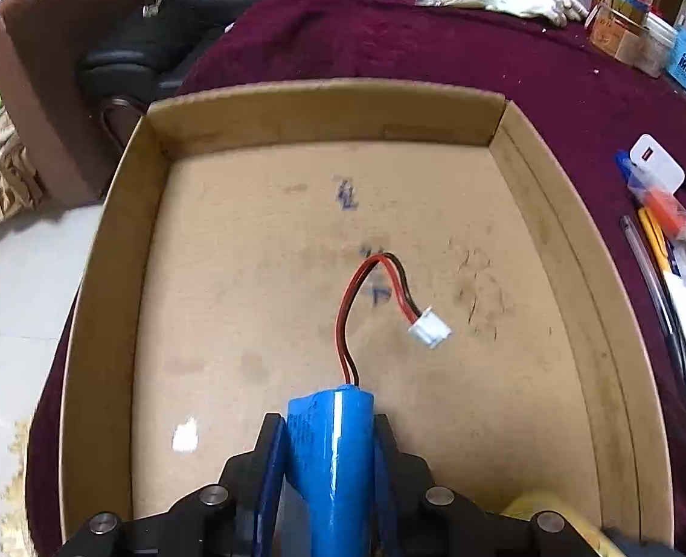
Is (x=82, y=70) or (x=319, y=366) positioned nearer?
(x=319, y=366)

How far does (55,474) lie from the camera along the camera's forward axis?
11.2cm

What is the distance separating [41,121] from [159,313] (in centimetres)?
121.8

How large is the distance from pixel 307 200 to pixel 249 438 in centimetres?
11.3

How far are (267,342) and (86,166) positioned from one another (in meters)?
1.361

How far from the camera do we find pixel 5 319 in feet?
3.156

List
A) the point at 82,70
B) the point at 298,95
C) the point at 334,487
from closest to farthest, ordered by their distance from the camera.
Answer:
1. the point at 334,487
2. the point at 298,95
3. the point at 82,70

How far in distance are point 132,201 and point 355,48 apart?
0.244 metres

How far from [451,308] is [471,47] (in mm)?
311

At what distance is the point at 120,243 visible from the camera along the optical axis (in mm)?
143

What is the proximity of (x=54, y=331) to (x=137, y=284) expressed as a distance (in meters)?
1.178

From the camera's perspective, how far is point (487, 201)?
0.186 m

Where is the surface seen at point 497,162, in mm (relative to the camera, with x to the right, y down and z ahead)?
(92, -71, 202)

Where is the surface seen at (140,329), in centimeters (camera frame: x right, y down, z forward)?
(-8.8, 2.0, 14.4)

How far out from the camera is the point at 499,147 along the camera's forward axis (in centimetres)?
20.0

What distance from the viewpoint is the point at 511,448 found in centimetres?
12.2

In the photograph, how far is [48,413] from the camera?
0.419 feet

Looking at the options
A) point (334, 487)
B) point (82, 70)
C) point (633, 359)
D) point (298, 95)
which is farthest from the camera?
point (82, 70)

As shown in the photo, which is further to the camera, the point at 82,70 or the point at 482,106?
the point at 82,70

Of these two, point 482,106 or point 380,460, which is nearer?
point 380,460

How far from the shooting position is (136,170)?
15.9 centimetres

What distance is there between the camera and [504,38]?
1.112 feet

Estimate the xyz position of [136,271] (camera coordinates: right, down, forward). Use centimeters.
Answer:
(-9.4, -0.6, 15.1)
